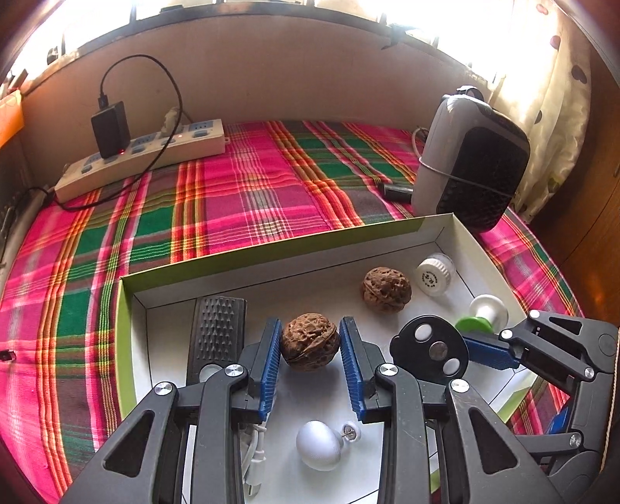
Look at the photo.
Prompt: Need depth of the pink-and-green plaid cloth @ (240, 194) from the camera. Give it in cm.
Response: approximately 20.8 cm

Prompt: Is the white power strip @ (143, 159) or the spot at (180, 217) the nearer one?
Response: the spot at (180, 217)

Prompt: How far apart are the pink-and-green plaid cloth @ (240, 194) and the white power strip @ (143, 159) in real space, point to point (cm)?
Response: approximately 14.3 cm

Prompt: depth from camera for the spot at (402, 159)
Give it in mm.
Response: approximately 316 mm

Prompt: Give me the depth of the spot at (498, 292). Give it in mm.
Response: approximately 140 mm

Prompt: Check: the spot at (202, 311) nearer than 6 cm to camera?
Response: no

